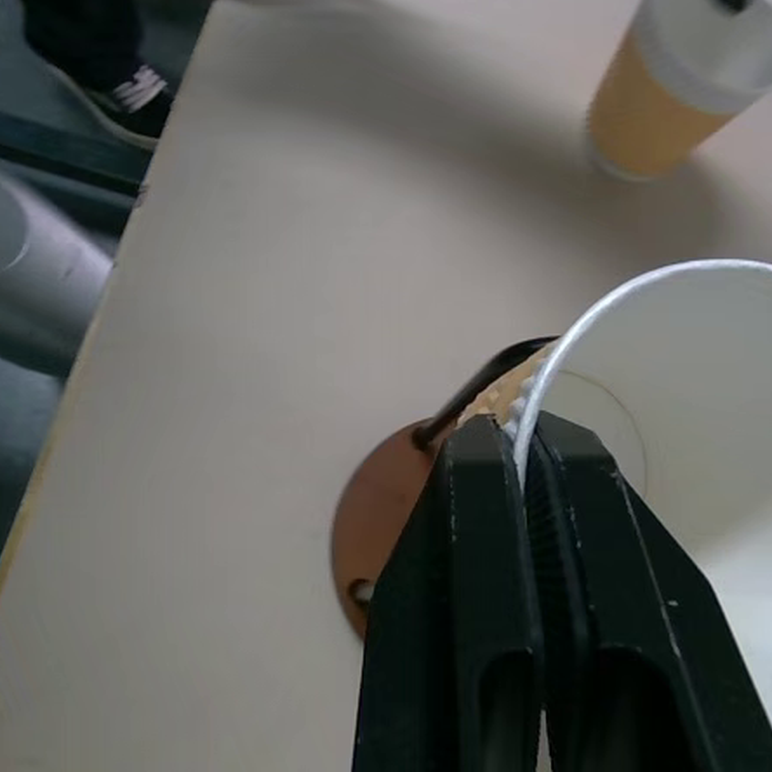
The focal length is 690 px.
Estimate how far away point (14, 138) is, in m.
0.885
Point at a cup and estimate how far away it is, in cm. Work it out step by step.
Location: (692, 63)
Edges: (619, 48), (743, 107)
Apparent size = sqrt((743 - 619)^2 + (107 - 48)^2) = 137 px
Physical size ≈ 5.9 cm
Depth = focal length * physical size / apparent size = 690 * 5.9 / 137 = 29.7 cm
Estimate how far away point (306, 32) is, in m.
0.334
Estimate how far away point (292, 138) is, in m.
0.315
